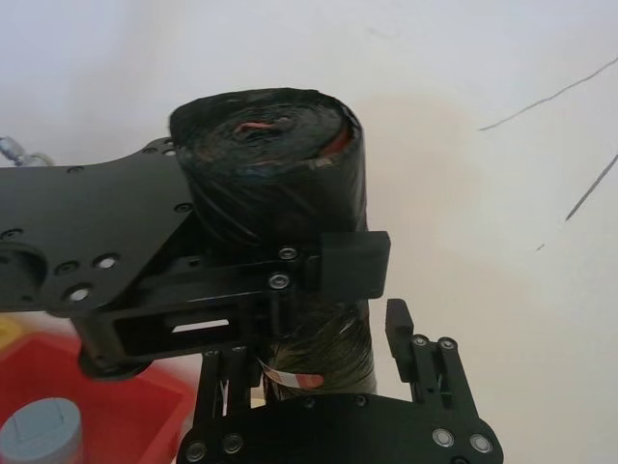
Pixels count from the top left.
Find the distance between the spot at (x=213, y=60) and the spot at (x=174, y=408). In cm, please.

About 29.8 centimetres.

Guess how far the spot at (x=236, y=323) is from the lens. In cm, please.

The depth is 9.3 centimetres.

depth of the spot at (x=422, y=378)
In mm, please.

Close to 134 millimetres.

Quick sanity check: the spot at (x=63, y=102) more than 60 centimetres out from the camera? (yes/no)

No

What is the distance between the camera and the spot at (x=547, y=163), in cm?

Approximately 22.8 centimetres.

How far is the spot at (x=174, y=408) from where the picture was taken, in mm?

The depth is 346 millimetres.

